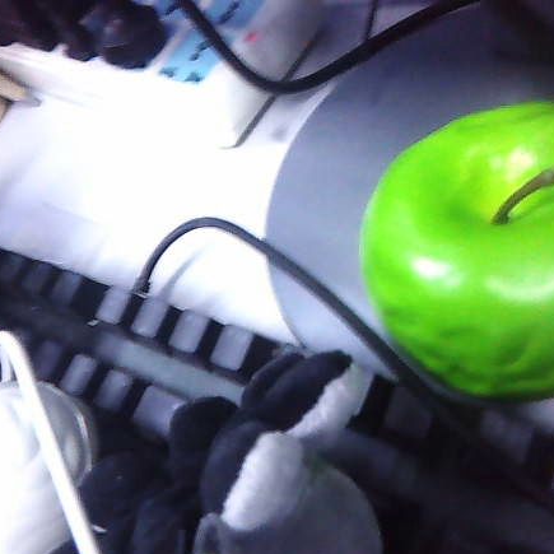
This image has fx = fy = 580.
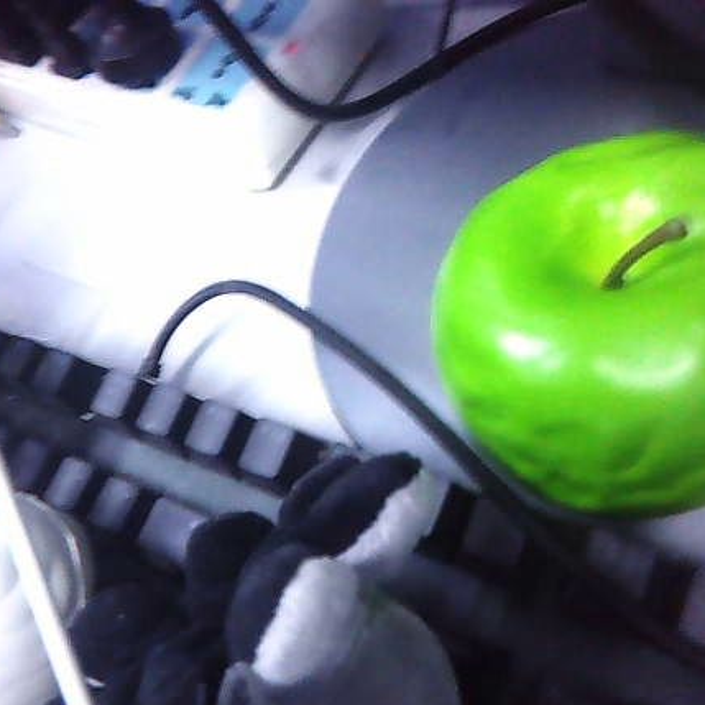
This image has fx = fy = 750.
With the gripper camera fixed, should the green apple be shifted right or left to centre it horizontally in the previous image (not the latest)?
left
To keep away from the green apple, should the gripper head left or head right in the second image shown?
left
